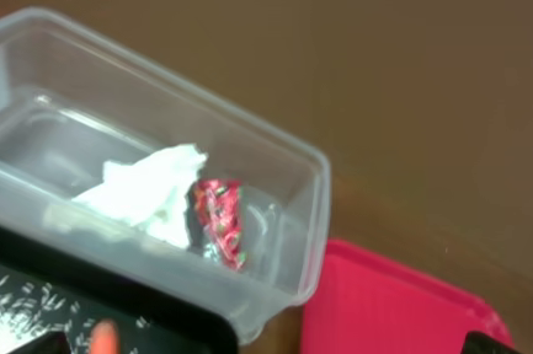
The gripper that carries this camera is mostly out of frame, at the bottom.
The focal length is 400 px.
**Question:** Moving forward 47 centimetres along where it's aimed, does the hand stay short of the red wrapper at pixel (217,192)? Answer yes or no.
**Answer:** no

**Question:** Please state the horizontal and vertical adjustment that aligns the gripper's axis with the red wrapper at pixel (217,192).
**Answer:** left by 5.6 centimetres and down by 9.9 centimetres

